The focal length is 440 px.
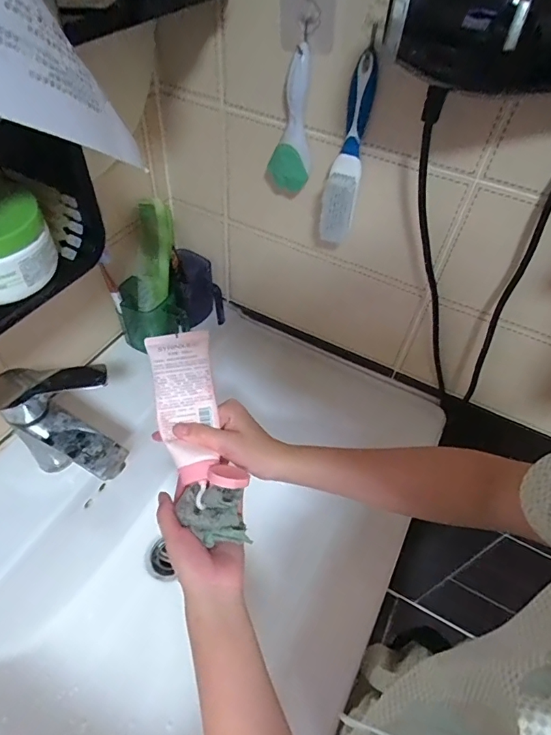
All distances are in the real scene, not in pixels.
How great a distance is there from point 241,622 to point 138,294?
1.500 ft

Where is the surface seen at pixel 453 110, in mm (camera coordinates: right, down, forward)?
(148, -214, 365)

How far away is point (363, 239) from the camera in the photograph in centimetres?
53.6

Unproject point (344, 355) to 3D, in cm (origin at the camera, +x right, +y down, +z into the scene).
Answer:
(11.3, -1.9, 71.6)

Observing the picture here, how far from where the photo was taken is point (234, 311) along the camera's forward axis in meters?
0.760

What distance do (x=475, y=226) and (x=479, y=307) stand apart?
4.10 inches

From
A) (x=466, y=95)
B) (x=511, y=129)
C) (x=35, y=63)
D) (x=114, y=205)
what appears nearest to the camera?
(x=35, y=63)

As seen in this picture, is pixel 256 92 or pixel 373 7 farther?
pixel 256 92

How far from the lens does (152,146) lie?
59.7 centimetres

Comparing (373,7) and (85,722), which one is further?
(85,722)

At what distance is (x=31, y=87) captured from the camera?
0.204m

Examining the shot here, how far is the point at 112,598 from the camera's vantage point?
0.652 m

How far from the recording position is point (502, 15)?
0.910 ft

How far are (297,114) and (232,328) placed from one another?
0.360 m

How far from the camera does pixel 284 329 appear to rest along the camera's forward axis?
2.430 ft

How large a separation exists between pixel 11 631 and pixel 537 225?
780 millimetres

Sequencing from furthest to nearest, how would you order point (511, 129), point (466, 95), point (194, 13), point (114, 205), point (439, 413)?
point (439, 413)
point (114, 205)
point (194, 13)
point (511, 129)
point (466, 95)

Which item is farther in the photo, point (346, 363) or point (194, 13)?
point (346, 363)

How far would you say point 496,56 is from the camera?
11.39 inches

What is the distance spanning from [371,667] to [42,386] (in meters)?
0.453

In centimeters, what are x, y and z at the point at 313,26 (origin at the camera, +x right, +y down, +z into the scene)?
(3.6, -32.8, 42.3)

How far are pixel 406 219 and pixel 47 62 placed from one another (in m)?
0.388

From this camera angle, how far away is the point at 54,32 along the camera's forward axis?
0.213m
